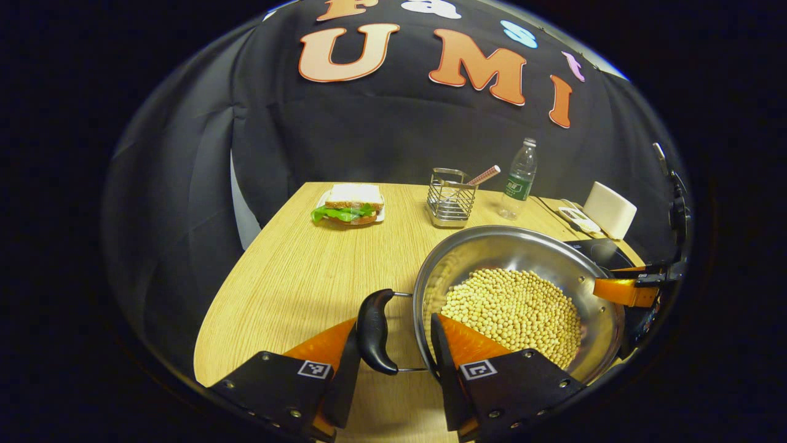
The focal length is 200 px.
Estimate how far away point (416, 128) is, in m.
0.546
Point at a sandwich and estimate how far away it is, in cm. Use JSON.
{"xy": [353, 200], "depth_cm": 34.0}
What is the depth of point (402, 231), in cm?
35.5
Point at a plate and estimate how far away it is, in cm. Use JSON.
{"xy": [381, 219], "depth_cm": 37.0}
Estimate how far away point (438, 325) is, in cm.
12.1
